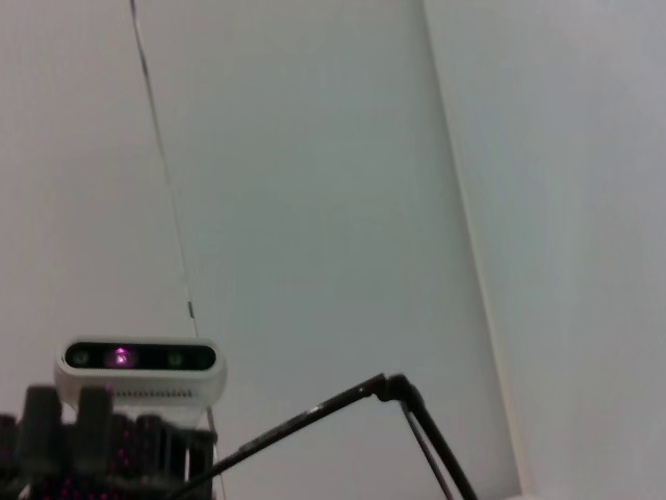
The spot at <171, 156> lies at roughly eighty-one centimetres from the camera.
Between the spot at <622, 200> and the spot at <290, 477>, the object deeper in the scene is the spot at <290, 477>.
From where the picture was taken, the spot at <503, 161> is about seventy-nine centimetres away.
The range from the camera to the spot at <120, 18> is eighty centimetres.
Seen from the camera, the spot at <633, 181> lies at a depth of fifty-eight centimetres.
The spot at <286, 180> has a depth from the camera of eighty-five centimetres.
